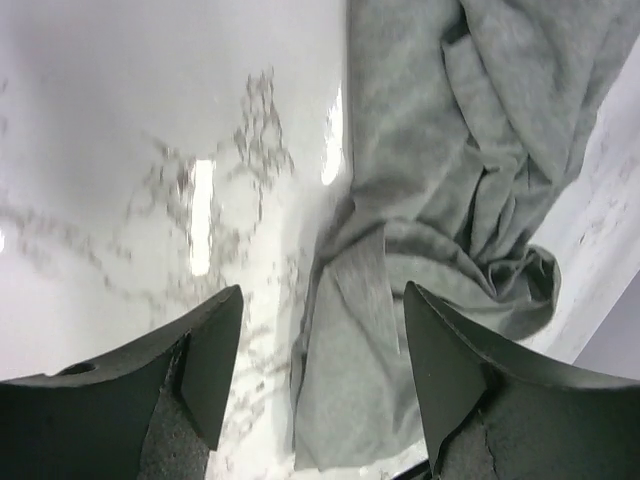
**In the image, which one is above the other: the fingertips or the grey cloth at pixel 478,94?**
the grey cloth at pixel 478,94

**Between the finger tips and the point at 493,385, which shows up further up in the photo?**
the finger tips

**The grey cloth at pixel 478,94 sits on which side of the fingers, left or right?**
right

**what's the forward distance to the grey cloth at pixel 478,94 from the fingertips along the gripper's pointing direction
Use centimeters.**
~13.3cm

